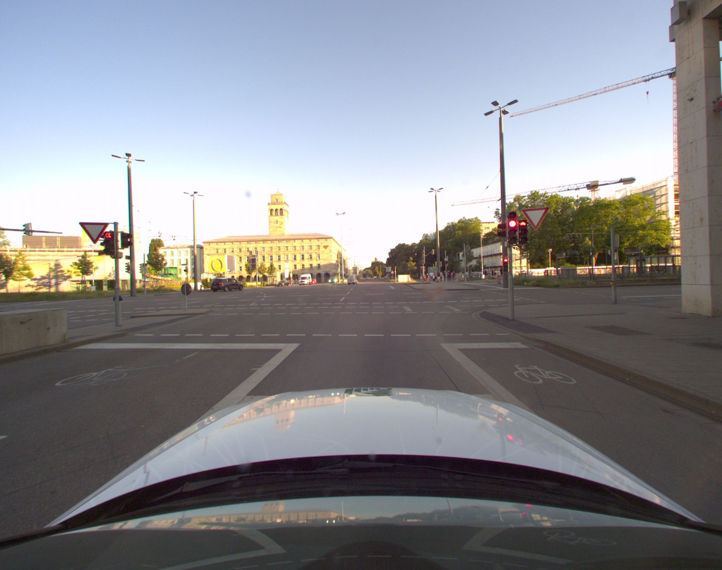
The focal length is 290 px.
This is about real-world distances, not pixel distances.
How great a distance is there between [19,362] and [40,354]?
0.49 meters

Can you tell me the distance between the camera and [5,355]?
569 cm

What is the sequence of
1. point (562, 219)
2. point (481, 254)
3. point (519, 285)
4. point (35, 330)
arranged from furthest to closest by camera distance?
point (562, 219)
point (481, 254)
point (519, 285)
point (35, 330)

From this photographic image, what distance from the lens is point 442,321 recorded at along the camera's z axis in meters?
10.0

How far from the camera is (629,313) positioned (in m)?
9.98

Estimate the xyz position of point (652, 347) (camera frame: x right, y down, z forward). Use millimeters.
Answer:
(5719, 1209, 5716)

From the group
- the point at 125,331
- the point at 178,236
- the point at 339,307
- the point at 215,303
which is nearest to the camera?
the point at 125,331

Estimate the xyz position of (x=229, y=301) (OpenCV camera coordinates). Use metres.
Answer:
(-8.75, 1.11, 19.60)

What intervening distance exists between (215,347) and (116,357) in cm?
172

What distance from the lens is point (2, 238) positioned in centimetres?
7476

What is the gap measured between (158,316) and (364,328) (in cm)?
974

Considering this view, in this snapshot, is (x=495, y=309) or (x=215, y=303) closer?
(x=495, y=309)

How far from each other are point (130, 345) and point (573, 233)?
289ft

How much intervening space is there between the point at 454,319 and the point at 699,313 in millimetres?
7666

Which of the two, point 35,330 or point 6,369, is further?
point 35,330

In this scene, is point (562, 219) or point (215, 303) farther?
point (562, 219)

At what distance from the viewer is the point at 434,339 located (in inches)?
283

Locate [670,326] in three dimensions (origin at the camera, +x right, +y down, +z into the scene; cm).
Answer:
(816, 108, 764)

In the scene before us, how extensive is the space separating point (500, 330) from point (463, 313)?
354 centimetres

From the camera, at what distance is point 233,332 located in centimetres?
832

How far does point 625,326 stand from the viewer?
7976 millimetres

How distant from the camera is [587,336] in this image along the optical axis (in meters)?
6.87

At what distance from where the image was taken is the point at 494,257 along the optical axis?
70.1 metres
